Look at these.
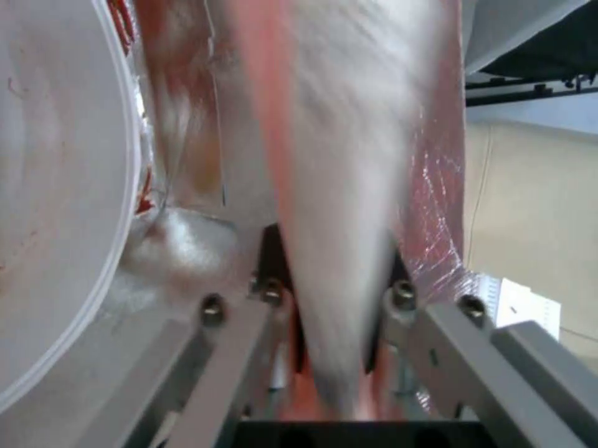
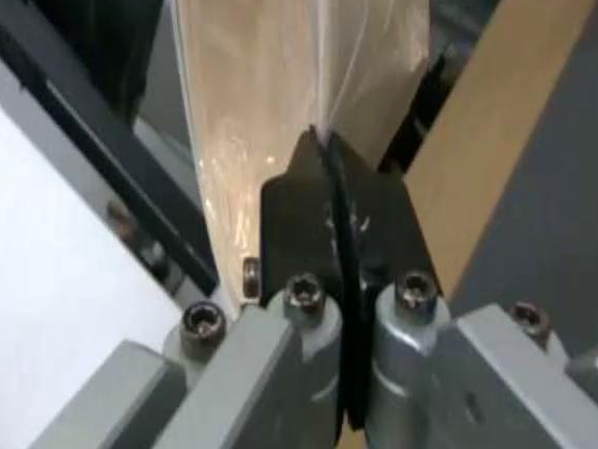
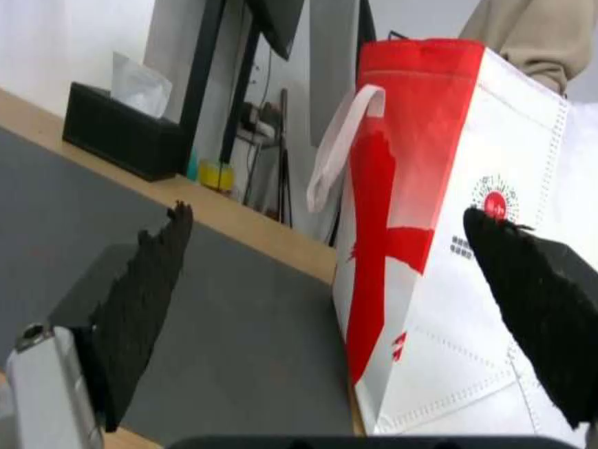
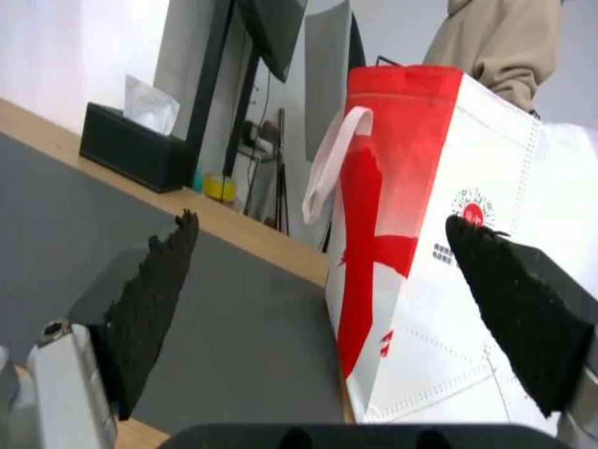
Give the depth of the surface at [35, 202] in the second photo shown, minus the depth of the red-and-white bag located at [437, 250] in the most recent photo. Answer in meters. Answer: 0.314m
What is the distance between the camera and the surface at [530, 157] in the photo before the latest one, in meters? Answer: 0.287m
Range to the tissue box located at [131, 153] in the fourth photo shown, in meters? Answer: 0.702m
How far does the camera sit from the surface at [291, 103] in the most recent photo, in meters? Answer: 2.901m
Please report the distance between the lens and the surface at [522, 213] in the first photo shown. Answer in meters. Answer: 0.489m
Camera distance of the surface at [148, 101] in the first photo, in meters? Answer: 0.296m
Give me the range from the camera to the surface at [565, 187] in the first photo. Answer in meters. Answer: 0.481m
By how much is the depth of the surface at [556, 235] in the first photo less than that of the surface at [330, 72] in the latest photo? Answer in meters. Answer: 1.295m
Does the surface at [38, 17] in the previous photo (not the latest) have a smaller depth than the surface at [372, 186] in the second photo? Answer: no
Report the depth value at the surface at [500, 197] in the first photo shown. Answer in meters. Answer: 0.512m
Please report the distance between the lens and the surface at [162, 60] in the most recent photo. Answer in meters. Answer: 0.857m
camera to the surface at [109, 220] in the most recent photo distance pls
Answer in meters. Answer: 0.468m
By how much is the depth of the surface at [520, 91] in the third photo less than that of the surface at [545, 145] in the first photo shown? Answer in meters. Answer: 0.228m
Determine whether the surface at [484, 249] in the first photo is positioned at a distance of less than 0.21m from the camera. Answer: no
